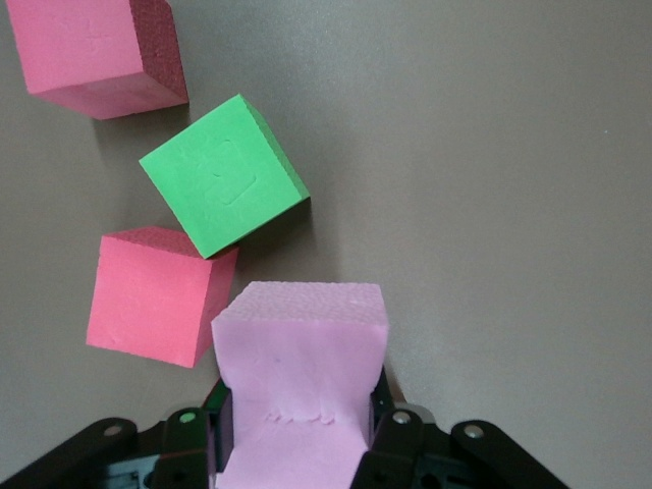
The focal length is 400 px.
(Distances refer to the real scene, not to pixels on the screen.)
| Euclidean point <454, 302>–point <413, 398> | 3 inches |
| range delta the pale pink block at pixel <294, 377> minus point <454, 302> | -5 inches |
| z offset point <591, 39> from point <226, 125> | 2 inches |
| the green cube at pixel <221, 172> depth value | 8 inches |
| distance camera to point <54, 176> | 10 inches |
